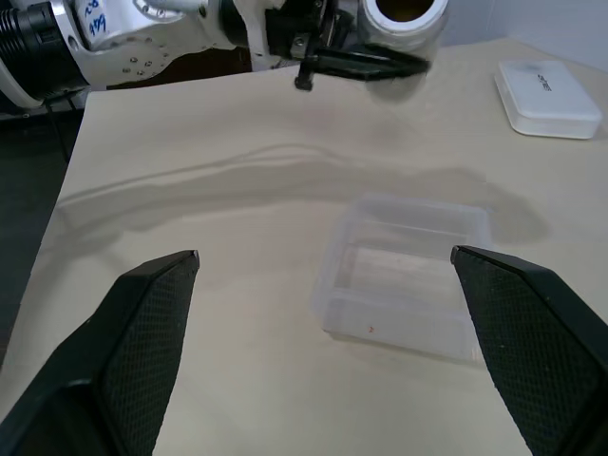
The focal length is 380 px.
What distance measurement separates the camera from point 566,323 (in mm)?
62

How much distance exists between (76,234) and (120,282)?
30.7cm

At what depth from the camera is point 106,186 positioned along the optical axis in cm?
38.9

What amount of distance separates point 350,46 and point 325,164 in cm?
17.5

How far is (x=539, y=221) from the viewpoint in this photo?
1.049 ft

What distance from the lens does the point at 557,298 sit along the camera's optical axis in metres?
0.067

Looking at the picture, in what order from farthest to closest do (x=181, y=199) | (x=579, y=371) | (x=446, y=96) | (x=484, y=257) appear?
(x=446, y=96), (x=181, y=199), (x=484, y=257), (x=579, y=371)

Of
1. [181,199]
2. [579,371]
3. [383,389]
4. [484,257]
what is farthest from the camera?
[181,199]

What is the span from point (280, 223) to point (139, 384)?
26.8 cm

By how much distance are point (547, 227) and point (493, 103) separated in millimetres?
272

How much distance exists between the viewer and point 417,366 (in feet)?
0.734

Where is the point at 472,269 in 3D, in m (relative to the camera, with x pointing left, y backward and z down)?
(-0.043, -0.093, 0.011)

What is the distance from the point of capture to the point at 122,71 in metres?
0.268

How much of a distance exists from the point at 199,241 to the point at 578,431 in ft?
0.950

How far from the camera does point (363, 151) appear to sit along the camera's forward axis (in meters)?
0.423

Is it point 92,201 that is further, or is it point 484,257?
point 92,201

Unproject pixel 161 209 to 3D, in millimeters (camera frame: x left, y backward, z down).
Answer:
(130, -355, -14)

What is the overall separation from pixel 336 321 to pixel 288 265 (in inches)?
2.46

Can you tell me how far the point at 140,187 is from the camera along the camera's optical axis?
38.5 centimetres

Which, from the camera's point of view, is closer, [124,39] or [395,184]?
[124,39]

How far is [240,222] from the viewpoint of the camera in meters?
0.334

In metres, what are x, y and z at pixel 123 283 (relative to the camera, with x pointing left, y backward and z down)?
(0.035, -0.074, 0.012)

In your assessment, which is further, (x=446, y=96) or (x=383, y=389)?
(x=446, y=96)
